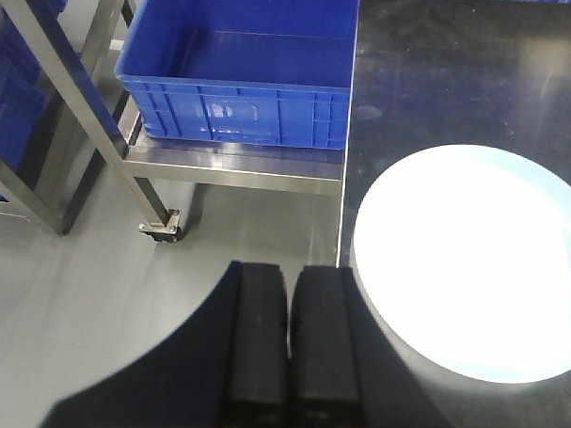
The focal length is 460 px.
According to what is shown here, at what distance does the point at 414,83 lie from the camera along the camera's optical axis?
44.6 cm

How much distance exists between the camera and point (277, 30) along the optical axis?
1033 millimetres

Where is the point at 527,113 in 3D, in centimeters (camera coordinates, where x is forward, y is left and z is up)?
(42.3, -21.7, 9.1)

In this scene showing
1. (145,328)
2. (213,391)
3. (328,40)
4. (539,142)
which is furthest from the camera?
(145,328)

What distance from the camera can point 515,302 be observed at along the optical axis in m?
0.339

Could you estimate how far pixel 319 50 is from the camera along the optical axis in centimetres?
101.6

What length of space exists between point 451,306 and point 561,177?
154mm

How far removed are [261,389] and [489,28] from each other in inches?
19.79

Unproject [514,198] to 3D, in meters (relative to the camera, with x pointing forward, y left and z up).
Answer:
(0.381, -0.184, 0.012)

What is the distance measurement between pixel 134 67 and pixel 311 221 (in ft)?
2.080

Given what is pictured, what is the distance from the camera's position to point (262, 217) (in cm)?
129.6

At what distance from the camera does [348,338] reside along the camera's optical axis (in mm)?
89

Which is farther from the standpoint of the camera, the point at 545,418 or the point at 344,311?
the point at 545,418

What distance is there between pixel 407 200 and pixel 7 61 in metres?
1.129

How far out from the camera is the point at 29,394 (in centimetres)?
109.2

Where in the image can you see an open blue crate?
[239,79]

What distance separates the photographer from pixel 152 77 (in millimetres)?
780
